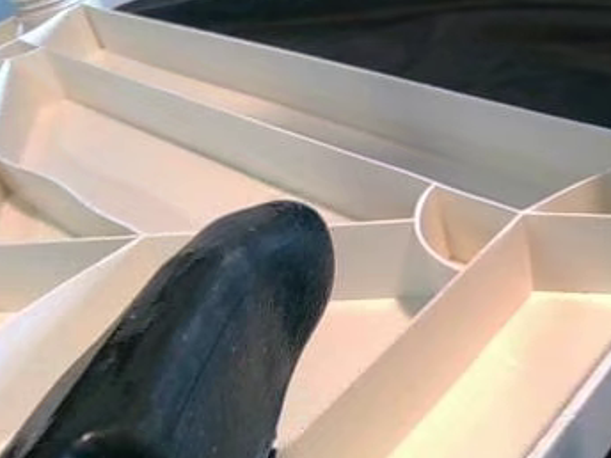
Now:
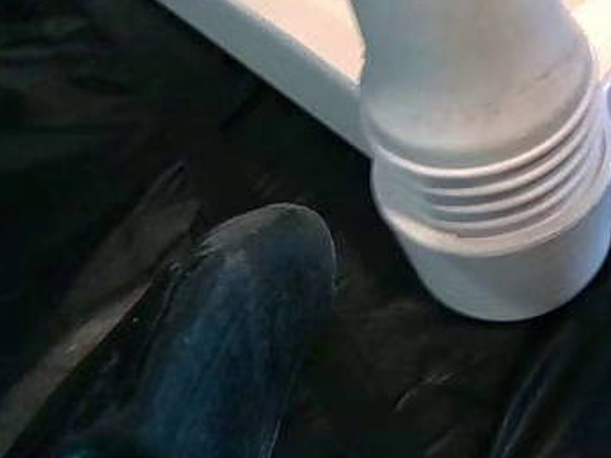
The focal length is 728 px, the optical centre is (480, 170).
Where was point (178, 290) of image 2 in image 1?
on the gripper
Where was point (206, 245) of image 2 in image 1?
on the gripper
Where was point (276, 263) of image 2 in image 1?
on the gripper
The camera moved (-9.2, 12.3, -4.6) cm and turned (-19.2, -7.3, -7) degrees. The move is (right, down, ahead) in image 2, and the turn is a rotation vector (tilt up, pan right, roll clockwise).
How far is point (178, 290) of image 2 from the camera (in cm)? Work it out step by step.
Match in image 1: it moves with the camera, so can't triangulate
Depth by eye ≈ 6.9 cm
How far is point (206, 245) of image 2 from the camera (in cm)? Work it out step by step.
Match in image 1: it moves with the camera, so can't triangulate
Depth by eye ≈ 7.8 cm
